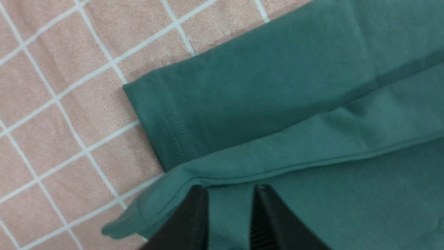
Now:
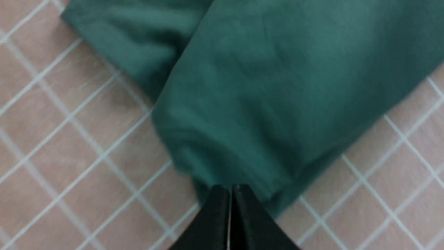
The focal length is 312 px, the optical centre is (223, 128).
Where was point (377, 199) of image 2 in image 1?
out of view
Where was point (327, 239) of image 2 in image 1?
out of view
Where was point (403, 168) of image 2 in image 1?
out of view
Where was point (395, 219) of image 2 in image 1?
out of view
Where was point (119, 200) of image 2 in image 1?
out of view
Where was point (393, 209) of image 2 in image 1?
out of view
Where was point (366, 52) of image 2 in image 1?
out of view
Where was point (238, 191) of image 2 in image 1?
on the gripper
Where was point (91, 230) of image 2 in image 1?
out of view
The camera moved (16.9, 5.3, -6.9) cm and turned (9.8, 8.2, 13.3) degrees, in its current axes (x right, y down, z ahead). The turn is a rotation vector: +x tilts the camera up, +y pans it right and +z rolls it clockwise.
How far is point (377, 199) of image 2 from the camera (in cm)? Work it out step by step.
In image 1: out of view, so can't triangulate
Estimated depth ≈ 26.9 cm
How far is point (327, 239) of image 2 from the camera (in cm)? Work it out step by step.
In image 1: out of view, so can't triangulate
Estimated depth ≈ 26.7 cm
